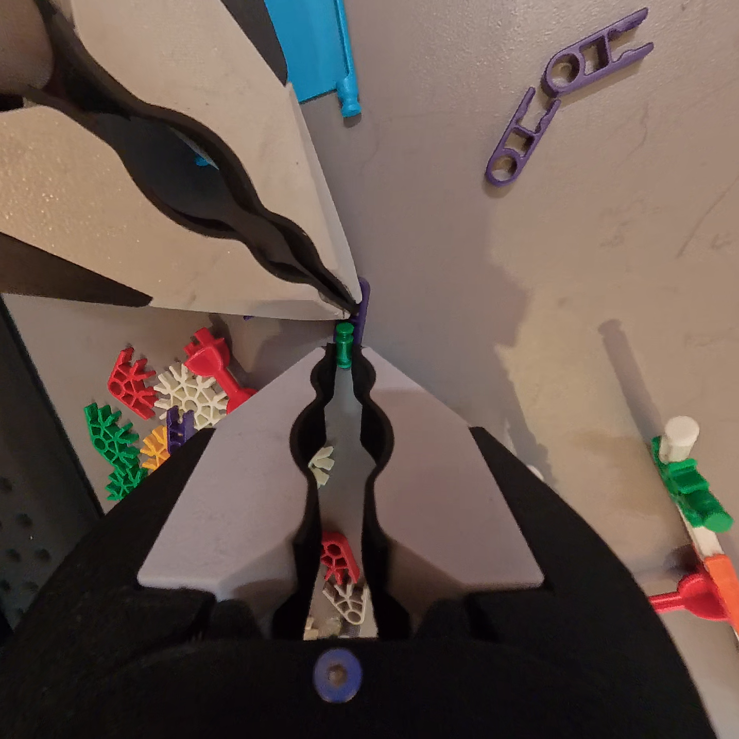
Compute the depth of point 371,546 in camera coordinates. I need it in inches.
2.9
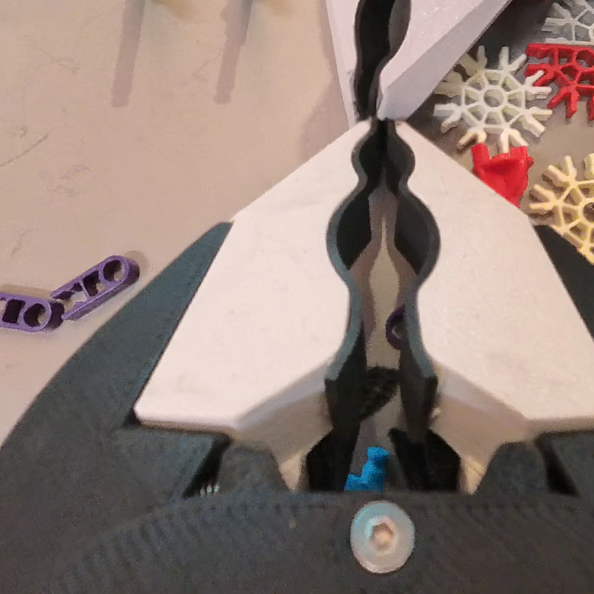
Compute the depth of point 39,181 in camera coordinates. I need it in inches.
7.1
